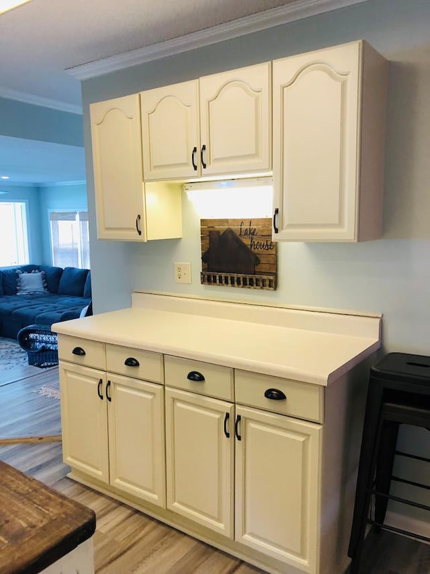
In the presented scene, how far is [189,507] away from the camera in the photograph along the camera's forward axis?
2.15 m

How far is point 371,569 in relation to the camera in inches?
79.2

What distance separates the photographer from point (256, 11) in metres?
2.20

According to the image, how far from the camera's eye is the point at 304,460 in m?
1.78

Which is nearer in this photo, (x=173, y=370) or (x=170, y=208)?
(x=173, y=370)

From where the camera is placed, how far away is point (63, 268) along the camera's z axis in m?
8.27

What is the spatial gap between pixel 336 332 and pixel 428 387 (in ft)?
1.93

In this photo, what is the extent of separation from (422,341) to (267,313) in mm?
748

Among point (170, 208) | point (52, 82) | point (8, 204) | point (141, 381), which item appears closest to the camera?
point (141, 381)

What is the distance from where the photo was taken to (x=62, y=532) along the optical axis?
850mm

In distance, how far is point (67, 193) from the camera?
8203 mm

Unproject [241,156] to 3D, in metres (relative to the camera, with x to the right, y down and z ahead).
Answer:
(0.12, -0.58, 2.12)

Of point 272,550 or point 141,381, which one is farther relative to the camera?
point 141,381

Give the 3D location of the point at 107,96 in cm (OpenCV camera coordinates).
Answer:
(-66, -118, 297)

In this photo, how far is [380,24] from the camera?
1988mm

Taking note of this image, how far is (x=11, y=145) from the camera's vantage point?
400 cm

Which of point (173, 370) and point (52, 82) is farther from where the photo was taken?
point (52, 82)

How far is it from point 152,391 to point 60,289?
626 cm

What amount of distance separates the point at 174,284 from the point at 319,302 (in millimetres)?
951

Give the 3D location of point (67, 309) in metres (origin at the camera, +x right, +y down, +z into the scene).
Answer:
(-2.08, 0.32, 6.76)

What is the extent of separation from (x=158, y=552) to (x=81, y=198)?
6702mm

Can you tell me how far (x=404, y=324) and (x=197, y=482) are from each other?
113 cm

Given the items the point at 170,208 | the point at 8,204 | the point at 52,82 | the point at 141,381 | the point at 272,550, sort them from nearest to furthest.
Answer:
the point at 272,550 < the point at 141,381 < the point at 170,208 < the point at 52,82 < the point at 8,204
